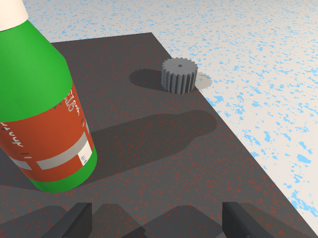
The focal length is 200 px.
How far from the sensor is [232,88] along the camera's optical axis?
223 mm

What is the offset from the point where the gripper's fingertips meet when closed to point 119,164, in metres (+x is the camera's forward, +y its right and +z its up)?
(0.033, -0.028, 0.022)

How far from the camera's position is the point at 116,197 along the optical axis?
0.13m

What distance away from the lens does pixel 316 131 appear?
7.04 inches

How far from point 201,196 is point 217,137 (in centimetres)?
5.6

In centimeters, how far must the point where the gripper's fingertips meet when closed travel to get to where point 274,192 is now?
8.3

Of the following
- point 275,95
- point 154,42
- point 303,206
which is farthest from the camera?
point 154,42

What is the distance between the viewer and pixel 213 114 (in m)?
0.19

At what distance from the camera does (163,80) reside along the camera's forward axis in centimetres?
21.3

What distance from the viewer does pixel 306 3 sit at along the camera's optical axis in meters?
0.50

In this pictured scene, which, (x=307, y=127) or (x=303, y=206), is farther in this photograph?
(x=307, y=127)

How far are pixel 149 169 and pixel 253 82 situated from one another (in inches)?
6.70

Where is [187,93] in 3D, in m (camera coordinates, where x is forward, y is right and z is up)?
(0.213, 0.031, 0.028)

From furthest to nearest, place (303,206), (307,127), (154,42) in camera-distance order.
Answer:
(154,42), (307,127), (303,206)

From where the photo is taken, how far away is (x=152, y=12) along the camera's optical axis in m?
0.41

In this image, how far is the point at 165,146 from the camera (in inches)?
6.34

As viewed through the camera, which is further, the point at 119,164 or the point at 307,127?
the point at 307,127

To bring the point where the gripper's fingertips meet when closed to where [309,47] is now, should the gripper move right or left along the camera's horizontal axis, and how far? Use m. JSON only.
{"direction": "right", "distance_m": 0.240}

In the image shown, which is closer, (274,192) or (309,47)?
(274,192)

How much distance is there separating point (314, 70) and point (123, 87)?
249 mm

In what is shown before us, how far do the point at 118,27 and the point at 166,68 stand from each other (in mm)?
197

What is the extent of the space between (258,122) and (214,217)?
4.10 inches

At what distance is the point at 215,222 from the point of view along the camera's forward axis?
120mm

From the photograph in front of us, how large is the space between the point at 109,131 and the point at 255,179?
12.2 cm

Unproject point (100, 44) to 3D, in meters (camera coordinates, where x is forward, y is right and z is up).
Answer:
(0.294, -0.088, 0.113)

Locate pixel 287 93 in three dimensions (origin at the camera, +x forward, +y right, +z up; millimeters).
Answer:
(219, 144, 29)
